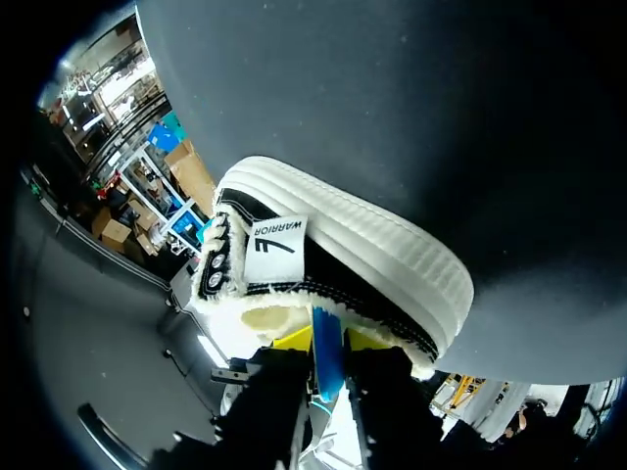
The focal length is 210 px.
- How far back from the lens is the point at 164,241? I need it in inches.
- 92.8 inches
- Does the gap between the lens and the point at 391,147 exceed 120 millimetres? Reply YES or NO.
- NO
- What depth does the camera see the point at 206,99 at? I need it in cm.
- 13.8 centimetres
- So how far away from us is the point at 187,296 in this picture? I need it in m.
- 3.047 metres
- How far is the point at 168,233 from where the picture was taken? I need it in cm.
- 237.5 centimetres
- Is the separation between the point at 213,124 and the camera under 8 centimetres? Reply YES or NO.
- NO
